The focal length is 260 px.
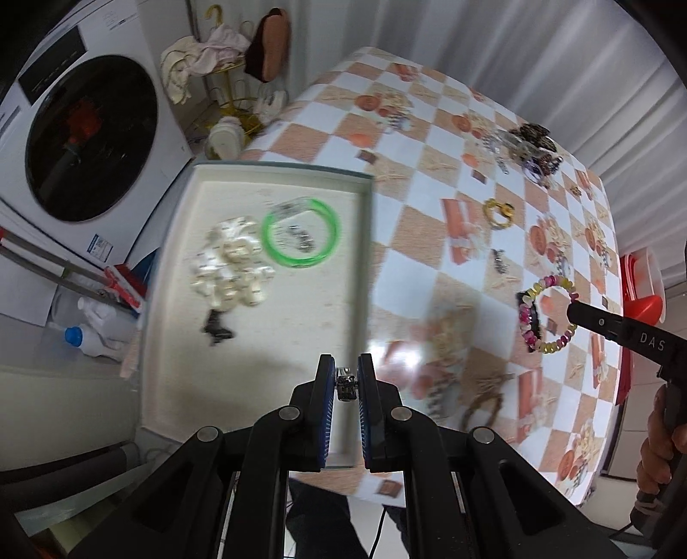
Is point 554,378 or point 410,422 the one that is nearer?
point 410,422

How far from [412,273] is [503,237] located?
0.523ft

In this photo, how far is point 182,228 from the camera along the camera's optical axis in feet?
0.813

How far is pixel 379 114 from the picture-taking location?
0.346m

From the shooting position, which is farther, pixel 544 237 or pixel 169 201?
pixel 169 201

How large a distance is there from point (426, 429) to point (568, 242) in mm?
483

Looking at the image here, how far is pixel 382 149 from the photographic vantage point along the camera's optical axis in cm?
32.5

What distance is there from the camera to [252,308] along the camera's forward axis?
0.244 m

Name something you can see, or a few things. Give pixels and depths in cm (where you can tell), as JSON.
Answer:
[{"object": "small metal hair clip", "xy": [346, 386], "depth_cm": 12.7}, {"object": "green bangle", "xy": [301, 232]}, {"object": "cream tray", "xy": [258, 387], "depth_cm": 22.8}, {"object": "cream scrunchie", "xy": [230, 269], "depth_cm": 21.5}, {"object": "bracelet", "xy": [548, 314]}, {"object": "washing machine", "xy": [86, 138]}]

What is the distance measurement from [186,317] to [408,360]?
0.232m

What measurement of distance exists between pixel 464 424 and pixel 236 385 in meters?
0.243

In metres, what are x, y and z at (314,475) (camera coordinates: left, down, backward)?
(0.031, 0.179, -0.216)

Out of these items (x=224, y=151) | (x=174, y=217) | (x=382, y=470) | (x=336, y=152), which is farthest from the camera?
(x=224, y=151)

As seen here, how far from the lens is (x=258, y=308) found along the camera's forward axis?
245 mm

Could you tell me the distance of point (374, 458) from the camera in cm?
6.3

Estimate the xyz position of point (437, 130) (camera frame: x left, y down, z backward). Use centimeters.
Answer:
(-15.0, -26.9, -35.9)

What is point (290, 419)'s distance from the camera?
7.1 centimetres

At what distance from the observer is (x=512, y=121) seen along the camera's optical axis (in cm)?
42.2
